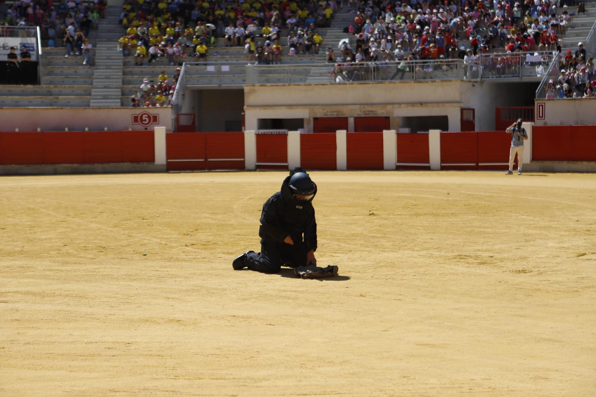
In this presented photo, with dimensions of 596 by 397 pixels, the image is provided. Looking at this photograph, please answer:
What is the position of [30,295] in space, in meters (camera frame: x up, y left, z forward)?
(-1.04, 2.87, 8.14)

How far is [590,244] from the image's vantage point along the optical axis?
458 inches

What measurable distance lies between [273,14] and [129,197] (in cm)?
2031

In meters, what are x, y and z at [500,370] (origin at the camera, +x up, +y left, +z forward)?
(-1.22, -1.44, 5.38)

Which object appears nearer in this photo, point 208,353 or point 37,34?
point 208,353

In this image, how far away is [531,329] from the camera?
6566 mm

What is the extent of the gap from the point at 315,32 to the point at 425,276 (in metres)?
29.6

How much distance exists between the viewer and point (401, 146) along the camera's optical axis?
3045 centimetres

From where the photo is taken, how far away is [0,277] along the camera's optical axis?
30.7ft

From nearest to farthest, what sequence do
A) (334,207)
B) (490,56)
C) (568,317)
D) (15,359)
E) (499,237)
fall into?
(15,359), (568,317), (499,237), (334,207), (490,56)

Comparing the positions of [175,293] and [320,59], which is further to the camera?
[320,59]

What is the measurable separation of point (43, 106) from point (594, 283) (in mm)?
30572

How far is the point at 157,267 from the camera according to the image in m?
10.1

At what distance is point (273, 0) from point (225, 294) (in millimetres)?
33605

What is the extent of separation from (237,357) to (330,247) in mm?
6362

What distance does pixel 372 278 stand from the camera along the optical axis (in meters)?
9.21

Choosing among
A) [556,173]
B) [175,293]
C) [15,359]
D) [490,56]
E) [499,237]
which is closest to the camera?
[15,359]

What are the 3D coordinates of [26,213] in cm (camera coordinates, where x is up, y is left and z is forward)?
(-33, 607, 1698)

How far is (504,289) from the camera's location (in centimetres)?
844

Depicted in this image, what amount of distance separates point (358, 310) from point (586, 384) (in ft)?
8.81

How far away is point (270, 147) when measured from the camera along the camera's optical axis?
3188 cm

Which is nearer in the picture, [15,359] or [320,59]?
[15,359]

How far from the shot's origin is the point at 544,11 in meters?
33.4
